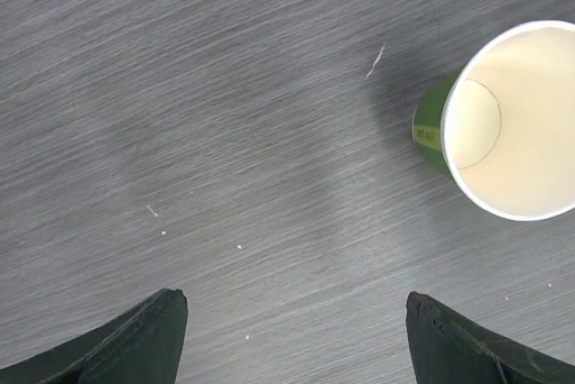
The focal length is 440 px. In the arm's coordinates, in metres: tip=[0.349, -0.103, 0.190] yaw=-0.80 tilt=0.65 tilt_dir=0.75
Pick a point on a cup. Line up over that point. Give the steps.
Cup: at (529, 127)
Where the gripper would land: (293, 216)
Offset right in the picture ≈ 0.145 m
Offset up in the picture ≈ 0.062 m
Picture right, in the arm's axes = (cos(yaw), sin(yaw)) = (cos(-0.80), sin(-0.80)) = (0.697, -0.717)
Picture up, in the arm's axes = (-sin(yaw), cos(yaw)) = (0.717, 0.697)
Move = offset right · picture right + offset up · picture up = 0.145 · (0.697, -0.717) + 0.062 · (0.717, 0.697) = (0.146, -0.061) m
New position = tip + move = (0.349, -0.103) + (0.146, -0.061) = (0.495, -0.164) m
Distance to move = √(0.146² + (-0.061)²) = 0.158 m
Lined up before the move (within 0.02 m)? 0.158 ≥ 0.02, so no
